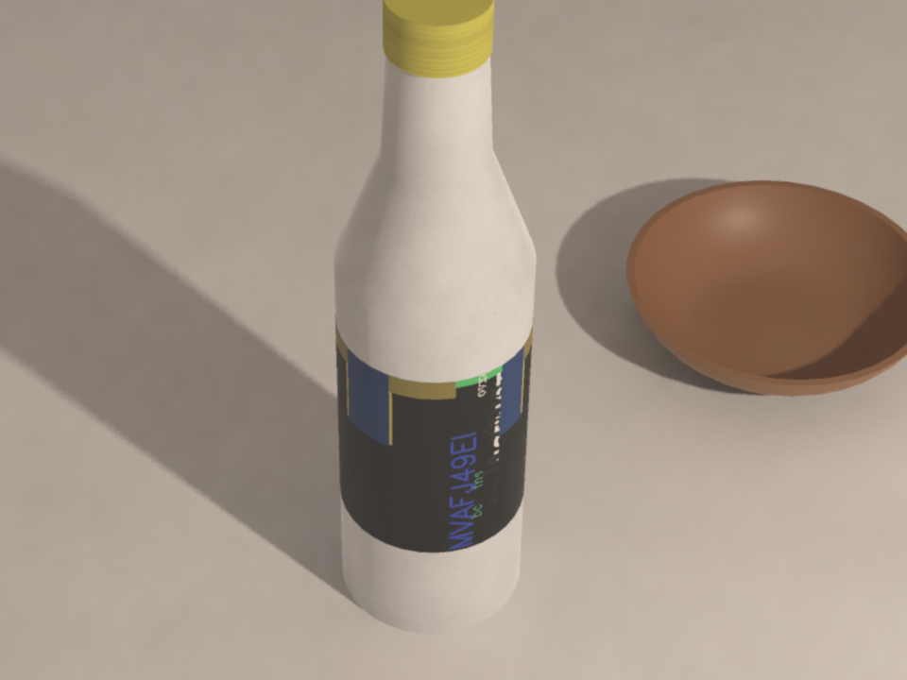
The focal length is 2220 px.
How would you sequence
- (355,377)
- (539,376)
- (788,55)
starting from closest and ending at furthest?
(355,377) < (539,376) < (788,55)

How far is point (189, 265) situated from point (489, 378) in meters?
0.24

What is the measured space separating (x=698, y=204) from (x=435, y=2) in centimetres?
28.5

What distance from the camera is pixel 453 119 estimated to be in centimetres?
60.4

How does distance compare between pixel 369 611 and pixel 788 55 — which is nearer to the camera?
pixel 369 611

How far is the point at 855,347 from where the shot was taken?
82.6cm

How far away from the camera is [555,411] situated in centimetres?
80.6

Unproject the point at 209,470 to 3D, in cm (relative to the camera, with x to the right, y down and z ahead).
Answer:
(-8.6, 4.6, 78.1)

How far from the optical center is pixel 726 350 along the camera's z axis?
825 millimetres

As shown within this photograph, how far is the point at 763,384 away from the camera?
780 millimetres

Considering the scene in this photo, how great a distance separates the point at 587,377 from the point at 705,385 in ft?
0.14

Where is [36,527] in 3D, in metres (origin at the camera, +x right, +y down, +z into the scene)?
(-0.143, 0.064, 0.761)

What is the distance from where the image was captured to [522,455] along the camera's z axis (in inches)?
27.60

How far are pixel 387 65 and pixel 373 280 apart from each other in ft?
0.22

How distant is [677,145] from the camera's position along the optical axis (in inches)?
36.27

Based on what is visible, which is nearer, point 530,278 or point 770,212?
point 530,278

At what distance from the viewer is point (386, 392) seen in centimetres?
65.8
